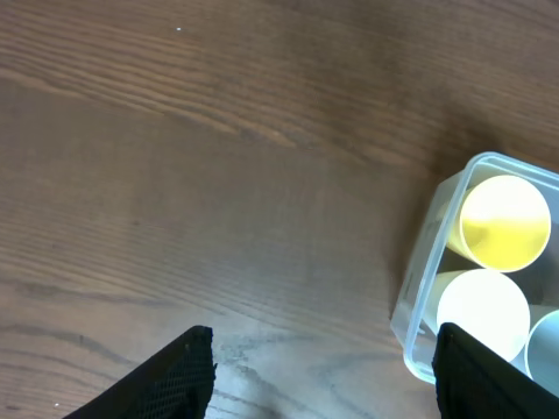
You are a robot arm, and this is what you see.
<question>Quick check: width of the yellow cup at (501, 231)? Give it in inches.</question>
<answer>About 3.2 in across.</answer>
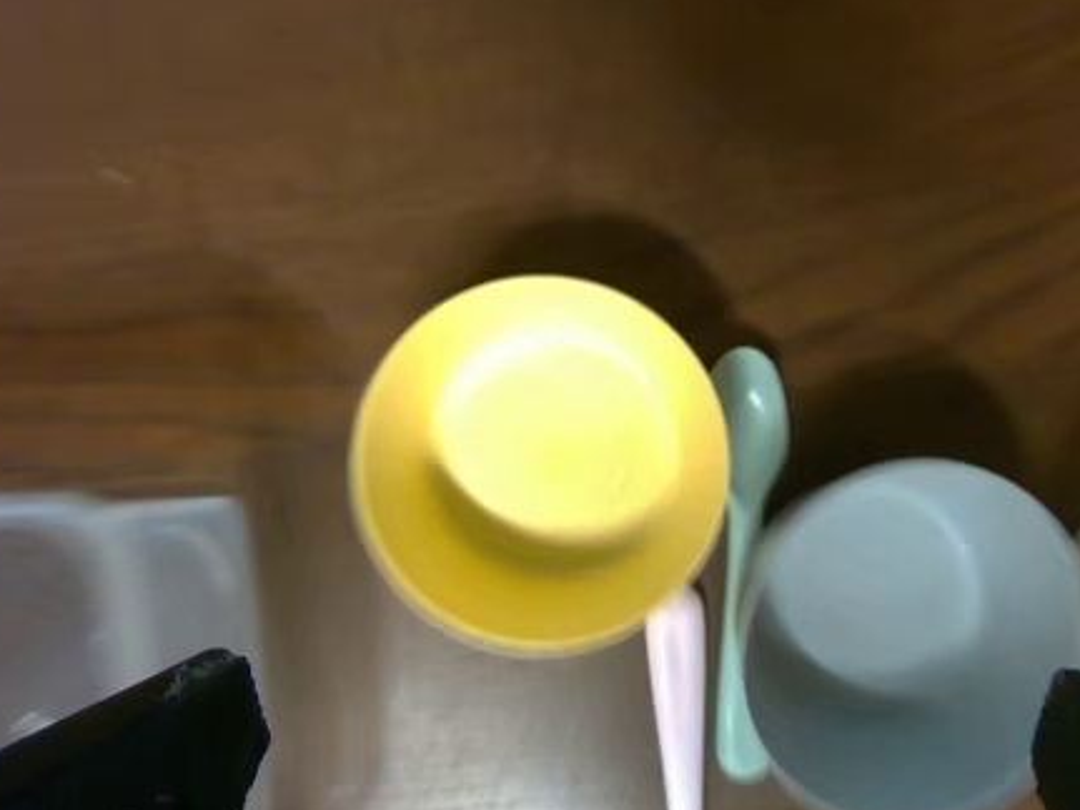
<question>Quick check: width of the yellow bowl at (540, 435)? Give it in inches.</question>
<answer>About 4.7 in across.</answer>
